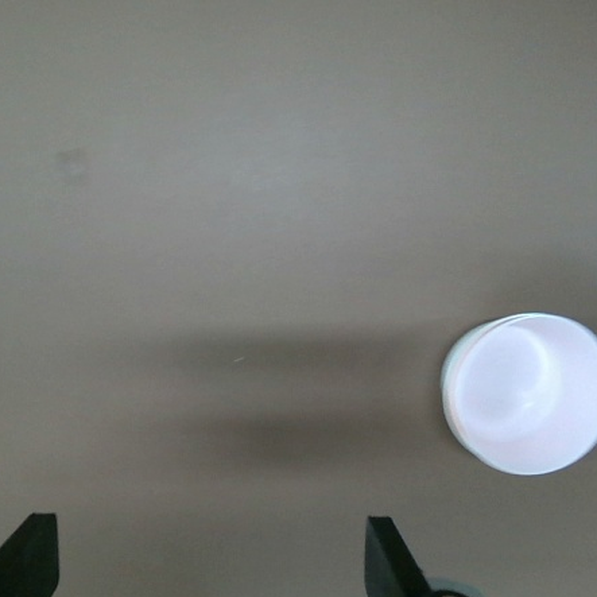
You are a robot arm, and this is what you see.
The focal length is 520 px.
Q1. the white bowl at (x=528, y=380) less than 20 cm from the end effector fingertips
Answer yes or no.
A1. No.

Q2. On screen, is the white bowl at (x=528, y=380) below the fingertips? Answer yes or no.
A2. No.

